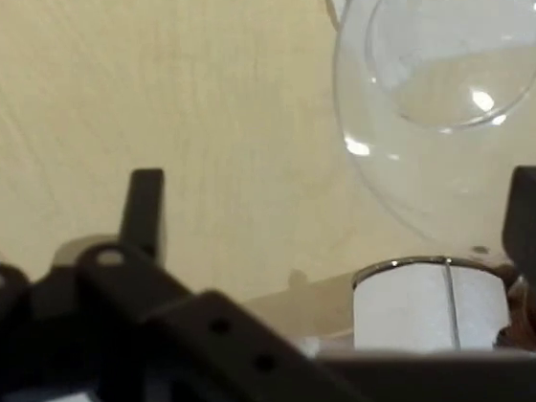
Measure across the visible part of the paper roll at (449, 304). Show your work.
True size ≈ 15.6 cm
Opposite edges: (353, 308), (505, 302)
Apparent size = √((505 − 353)² + (308 − 302)²) = 152 px
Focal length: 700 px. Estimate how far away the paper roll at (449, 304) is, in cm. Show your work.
Distance = focal length × true size / apparent size = 700 × 15.6 / 152 = 71.8 cm
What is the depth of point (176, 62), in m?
0.467
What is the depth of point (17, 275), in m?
0.113
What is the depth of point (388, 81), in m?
0.423
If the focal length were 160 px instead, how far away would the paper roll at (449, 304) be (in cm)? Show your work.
Distance = focal length × true size / apparent size = 160 × 15.6 / 152 = 16.4 cm
